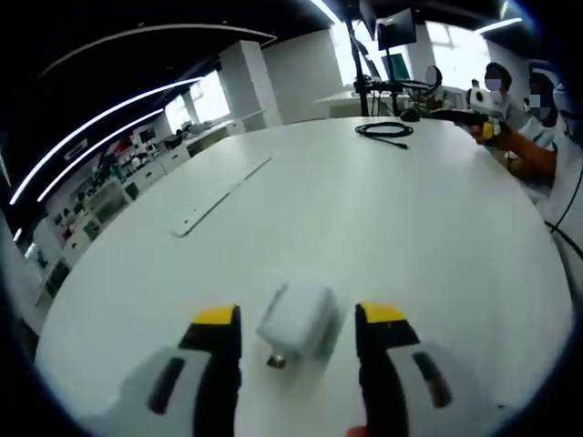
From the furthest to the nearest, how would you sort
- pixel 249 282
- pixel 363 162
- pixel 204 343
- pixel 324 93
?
pixel 324 93 → pixel 363 162 → pixel 249 282 → pixel 204 343

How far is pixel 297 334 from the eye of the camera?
94 mm

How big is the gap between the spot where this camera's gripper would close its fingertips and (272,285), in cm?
4.9

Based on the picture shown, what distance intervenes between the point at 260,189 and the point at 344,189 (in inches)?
5.89

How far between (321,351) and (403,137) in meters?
0.50

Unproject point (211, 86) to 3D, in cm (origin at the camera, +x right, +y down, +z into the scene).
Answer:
(-246.9, -391.8, 430.1)

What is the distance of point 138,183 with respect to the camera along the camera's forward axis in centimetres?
155.2

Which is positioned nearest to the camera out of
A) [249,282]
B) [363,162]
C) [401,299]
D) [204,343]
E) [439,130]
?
[204,343]

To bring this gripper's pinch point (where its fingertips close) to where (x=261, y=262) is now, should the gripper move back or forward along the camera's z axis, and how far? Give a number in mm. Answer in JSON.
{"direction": "forward", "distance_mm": 70}

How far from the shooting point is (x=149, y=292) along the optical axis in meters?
0.19

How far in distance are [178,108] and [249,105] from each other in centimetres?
348.7

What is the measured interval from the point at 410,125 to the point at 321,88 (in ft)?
15.80

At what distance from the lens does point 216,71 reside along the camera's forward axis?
13.032 feet

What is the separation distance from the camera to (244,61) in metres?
3.03

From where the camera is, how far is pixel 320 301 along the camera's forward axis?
109mm

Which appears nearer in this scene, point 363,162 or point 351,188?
point 351,188

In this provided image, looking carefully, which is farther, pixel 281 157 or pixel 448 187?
pixel 281 157

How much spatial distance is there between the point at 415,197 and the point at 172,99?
7.55m

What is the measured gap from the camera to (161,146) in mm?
2575

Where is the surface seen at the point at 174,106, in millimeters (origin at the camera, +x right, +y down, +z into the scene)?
(-4237, -3937, 4892)

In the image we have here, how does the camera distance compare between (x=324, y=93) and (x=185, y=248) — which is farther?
(x=324, y=93)

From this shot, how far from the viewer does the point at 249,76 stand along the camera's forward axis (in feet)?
10.69

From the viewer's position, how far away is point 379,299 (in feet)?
0.43

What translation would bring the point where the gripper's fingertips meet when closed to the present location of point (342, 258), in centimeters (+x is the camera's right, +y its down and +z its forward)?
(4.7, -1.3, 5.1)

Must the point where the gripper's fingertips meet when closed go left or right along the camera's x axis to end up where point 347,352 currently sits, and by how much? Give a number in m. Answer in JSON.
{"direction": "right", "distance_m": 0.039}

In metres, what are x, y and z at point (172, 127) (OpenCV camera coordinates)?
(-4.449, -3.277, 5.364)

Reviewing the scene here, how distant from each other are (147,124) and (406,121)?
7309mm
